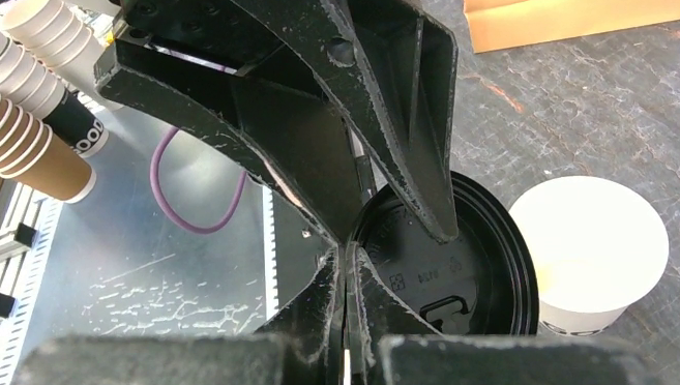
pixel (x=43, y=280) distance to camera: 595 mm.
pixel (x=525, y=345) distance to camera: 33 mm.
pixel (x=622, y=193) distance to camera: 264 mm.
